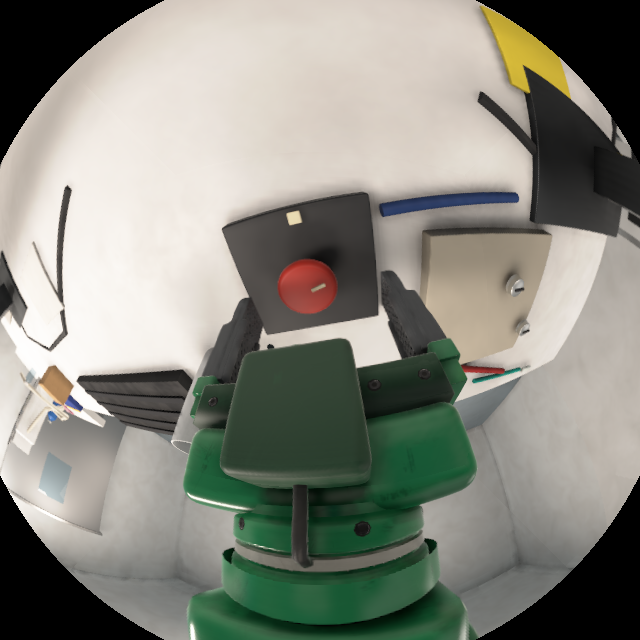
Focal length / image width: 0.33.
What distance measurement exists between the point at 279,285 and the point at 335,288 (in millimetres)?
42

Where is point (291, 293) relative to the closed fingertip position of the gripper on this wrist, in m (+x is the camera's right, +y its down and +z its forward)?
(-0.020, -0.005, 0.002)

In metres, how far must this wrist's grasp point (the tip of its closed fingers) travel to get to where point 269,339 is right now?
0.113

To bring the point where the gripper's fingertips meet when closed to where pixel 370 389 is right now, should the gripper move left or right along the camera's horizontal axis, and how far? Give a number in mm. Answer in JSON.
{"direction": "right", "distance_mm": 18}

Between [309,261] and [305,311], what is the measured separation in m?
0.042

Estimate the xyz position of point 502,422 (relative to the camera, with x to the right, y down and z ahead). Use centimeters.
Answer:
(294.1, 165.2, 227.9)

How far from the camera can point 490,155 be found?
113mm

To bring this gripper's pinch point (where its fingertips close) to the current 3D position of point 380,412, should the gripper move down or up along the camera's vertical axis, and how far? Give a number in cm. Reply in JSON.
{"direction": "down", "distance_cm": 4.3}

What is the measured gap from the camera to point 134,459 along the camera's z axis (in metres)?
2.050

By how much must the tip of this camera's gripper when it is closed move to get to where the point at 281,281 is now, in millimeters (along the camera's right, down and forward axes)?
(-26, -13, -4)

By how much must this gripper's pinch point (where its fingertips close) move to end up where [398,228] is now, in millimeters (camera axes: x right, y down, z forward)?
(71, -65, 11)

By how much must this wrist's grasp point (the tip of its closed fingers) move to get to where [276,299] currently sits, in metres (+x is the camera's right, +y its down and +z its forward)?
(-0.039, -0.004, 0.038)

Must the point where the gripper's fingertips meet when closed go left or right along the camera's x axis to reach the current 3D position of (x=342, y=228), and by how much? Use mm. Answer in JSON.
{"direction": "right", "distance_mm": 19}

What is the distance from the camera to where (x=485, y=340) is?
0.240 meters

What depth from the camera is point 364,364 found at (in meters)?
0.281

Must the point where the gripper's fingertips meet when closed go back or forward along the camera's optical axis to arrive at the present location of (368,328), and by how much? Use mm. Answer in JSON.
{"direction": "forward", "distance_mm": 83}

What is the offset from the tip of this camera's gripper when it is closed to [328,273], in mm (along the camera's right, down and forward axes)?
(8, -18, -6)

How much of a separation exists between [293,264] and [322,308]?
0.140 ft

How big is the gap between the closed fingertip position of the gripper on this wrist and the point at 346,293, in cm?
4.6

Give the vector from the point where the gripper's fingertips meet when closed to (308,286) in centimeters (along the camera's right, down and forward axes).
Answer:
(-0.7, -0.9, -0.1)
